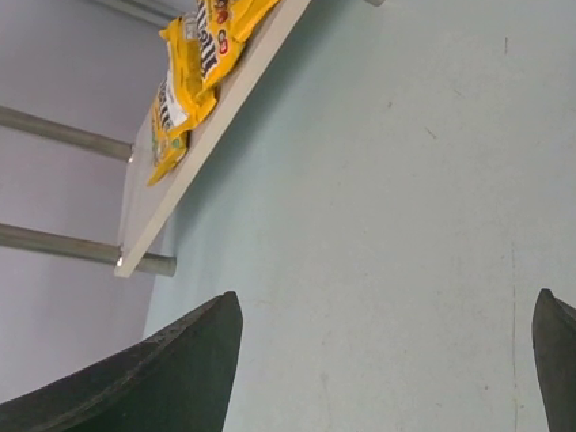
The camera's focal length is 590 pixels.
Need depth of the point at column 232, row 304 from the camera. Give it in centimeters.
14.5
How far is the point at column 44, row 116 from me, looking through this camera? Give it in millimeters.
867
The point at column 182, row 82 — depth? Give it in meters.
0.540
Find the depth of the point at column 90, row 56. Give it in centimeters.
90.0
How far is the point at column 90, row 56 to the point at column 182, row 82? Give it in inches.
16.5
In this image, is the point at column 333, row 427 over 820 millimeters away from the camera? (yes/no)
no
